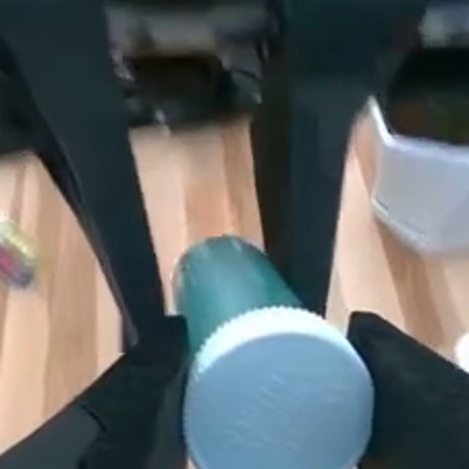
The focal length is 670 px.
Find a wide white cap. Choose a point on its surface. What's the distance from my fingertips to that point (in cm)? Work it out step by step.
Where the fingertips would meet: at (260, 348), depth: about 10.9 cm
Wide white cap: at (279, 395), depth: about 8.7 cm
Ahead = object depth - fingertip depth = 8.7 - 10.9 = -2.2 cm
Right of the fingertips: about 0.0 cm
Down from the fingertips: about 0.2 cm
Total distance = sqrt(ahead^2 + right^2 + down^2) = sqrt((-2.2)^2 + 0.0^2 + 0.2^2) = 2.2 cm
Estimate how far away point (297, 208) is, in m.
0.137
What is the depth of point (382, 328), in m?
0.100
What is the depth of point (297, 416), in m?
0.087
